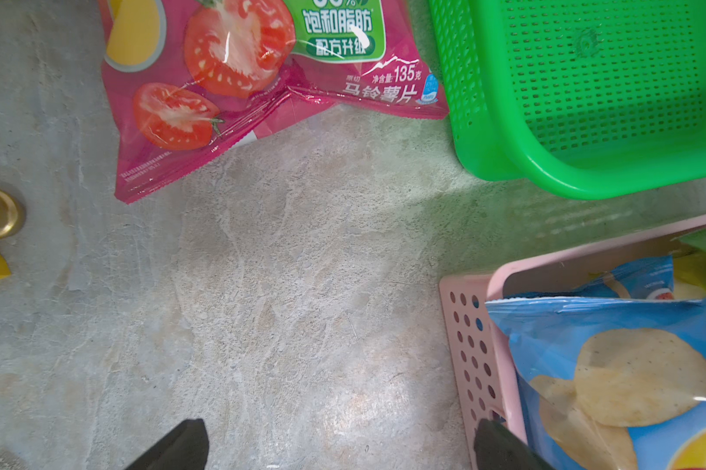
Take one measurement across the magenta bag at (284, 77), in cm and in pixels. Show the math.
Physical size ≈ 16.5 cm
Opposite edges: (108, 97), (423, 62)
Apparent size = √((423 − 108)² + (97 − 62)²) = 317 px
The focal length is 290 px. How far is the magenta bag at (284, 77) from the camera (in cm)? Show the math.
Distance = focal length × physical size / apparent size = 290 × 16.5 / 317 = 15.1 cm
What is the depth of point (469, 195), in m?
0.255
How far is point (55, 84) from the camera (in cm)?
20.0
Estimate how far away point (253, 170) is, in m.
0.222
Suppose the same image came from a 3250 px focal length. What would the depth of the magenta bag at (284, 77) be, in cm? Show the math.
Distance = focal length × physical size / apparent size = 3250 × 16.5 / 317 = 169.2 cm
